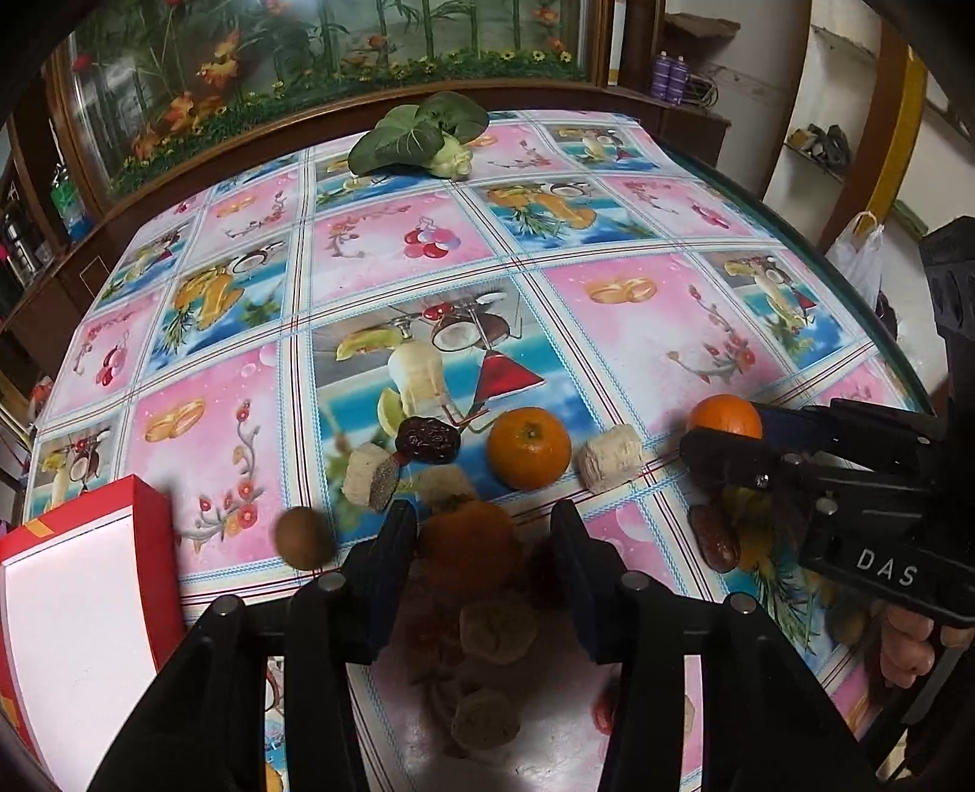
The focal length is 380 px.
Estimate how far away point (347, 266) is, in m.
0.235
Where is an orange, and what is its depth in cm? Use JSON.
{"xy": [529, 446], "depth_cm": 13.3}
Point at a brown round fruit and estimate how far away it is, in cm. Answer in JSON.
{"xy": [303, 534], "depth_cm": 12.3}
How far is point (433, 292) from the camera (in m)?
0.215
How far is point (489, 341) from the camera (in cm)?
19.3
